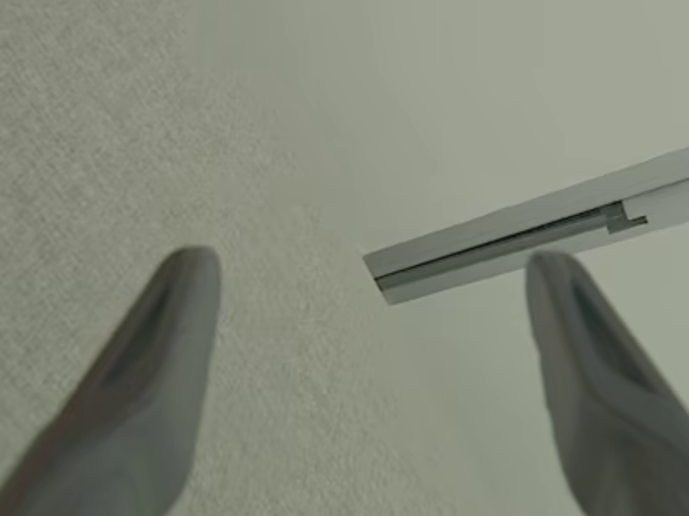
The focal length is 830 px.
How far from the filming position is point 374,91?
71.7 cm

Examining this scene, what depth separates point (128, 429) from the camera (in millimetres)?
78

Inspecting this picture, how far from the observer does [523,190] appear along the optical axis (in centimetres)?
73.9

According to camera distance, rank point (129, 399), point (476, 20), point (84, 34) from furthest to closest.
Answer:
point (476, 20), point (84, 34), point (129, 399)

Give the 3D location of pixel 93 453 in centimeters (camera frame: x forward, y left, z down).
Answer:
(7.6, 2.2, 1.8)

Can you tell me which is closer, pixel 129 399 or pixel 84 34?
pixel 129 399

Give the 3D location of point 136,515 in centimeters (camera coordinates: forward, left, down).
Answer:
(7.9, 1.9, 2.4)

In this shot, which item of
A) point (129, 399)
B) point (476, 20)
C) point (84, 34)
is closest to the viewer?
point (129, 399)

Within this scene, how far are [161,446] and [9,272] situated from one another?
15.0 centimetres

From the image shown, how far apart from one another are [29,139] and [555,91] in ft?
1.76

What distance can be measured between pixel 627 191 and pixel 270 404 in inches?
20.31

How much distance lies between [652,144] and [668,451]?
2.220ft

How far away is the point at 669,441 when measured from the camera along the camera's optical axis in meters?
0.07

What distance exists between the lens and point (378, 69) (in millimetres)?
707

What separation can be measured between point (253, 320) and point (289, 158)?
119 mm

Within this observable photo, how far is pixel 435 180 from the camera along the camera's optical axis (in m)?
0.75

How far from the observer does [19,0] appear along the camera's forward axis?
253 mm

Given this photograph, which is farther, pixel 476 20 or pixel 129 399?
pixel 476 20

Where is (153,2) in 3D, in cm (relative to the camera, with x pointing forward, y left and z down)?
(33.7, 7.8, -10.5)

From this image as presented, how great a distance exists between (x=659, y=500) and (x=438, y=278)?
0.74 metres

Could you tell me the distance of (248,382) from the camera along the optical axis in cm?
29.8

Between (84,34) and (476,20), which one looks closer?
(84,34)

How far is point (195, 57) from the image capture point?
13.99 inches
